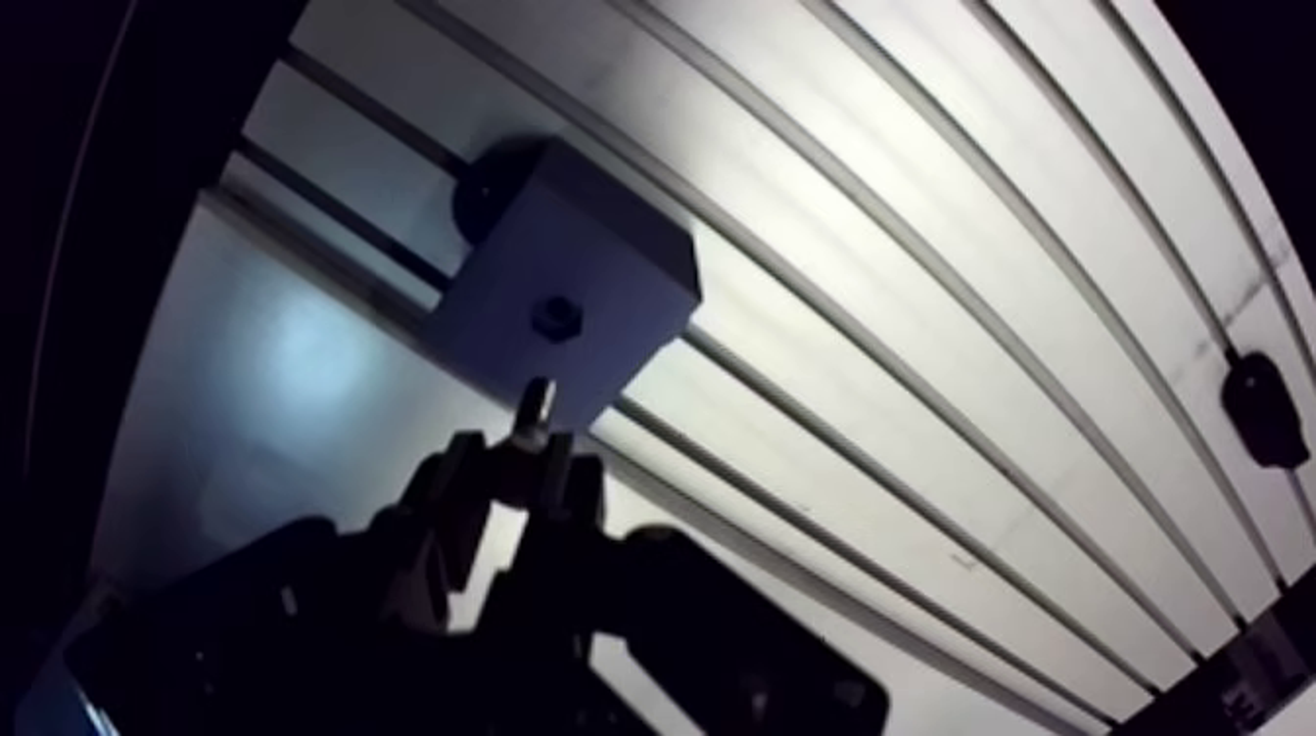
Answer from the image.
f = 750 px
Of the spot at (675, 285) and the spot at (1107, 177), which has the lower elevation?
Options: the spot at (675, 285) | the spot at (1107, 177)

the spot at (1107, 177)

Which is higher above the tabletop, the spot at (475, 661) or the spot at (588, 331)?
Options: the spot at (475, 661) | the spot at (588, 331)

the spot at (475, 661)

